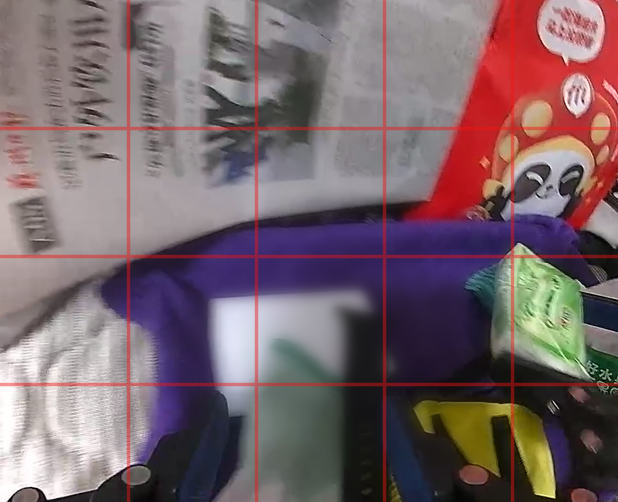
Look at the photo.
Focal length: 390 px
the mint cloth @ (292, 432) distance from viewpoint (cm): 13.9
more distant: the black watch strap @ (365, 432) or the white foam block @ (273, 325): white foam block
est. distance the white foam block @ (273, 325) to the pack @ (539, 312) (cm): 13.1
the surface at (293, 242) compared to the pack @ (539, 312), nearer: pack @ (539, 312)
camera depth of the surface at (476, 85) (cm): 20.8
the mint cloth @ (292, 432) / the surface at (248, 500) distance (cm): 3.7
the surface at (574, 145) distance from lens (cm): 25.2
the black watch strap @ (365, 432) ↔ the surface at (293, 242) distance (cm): 11.4
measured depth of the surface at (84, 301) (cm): 20.7
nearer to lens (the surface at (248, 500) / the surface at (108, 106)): surface at (248, 500)
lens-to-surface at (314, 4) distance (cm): 15.3
